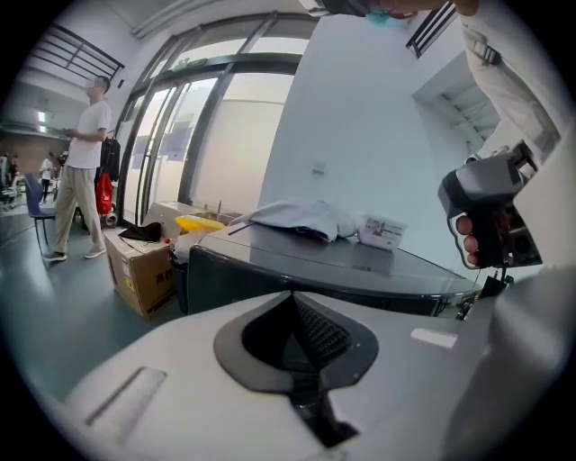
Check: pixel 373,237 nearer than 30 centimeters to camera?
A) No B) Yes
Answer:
A
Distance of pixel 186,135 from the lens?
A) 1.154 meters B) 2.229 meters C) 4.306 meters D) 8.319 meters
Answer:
A
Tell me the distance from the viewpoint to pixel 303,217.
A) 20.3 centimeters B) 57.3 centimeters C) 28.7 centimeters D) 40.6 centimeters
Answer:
C
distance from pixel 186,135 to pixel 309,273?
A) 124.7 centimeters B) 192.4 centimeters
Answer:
B
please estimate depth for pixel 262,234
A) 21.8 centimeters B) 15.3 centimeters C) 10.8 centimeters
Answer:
A
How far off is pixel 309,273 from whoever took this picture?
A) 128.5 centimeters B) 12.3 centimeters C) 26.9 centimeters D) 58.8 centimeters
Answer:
B
